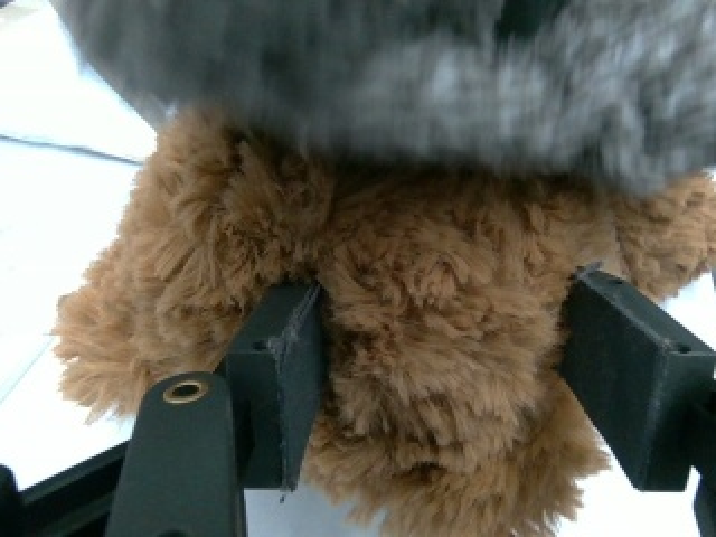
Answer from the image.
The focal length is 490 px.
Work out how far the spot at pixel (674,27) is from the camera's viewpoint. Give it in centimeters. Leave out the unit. 6.9
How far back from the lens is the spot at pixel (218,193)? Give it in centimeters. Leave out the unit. 9.5
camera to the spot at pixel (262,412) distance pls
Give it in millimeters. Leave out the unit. 72
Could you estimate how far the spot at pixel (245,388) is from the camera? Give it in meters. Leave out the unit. 0.071
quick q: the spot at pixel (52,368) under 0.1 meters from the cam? No.
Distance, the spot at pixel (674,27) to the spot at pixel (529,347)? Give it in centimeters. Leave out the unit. 5.7
